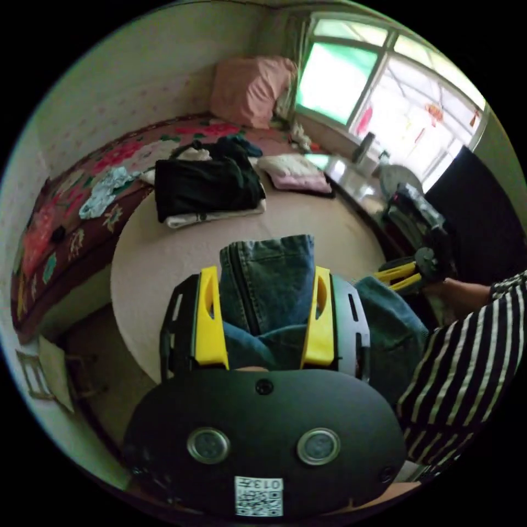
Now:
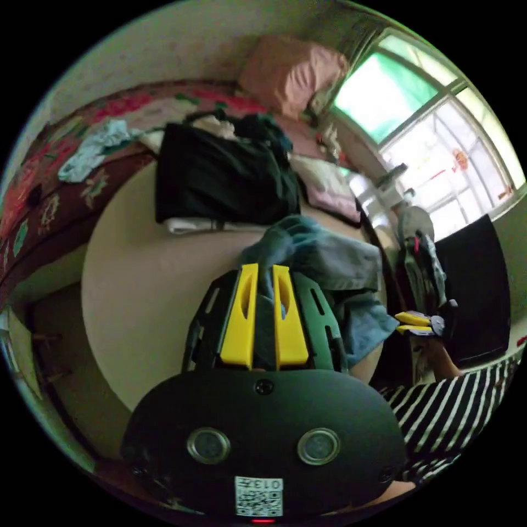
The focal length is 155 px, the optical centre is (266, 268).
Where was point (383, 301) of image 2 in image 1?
[377, 255]
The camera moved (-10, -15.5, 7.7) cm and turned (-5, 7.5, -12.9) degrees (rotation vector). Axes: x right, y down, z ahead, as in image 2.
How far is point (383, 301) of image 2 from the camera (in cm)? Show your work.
In image 1: (377, 255)
Lens distortion: too large to triangulate
Estimated depth ≈ 56.2 cm
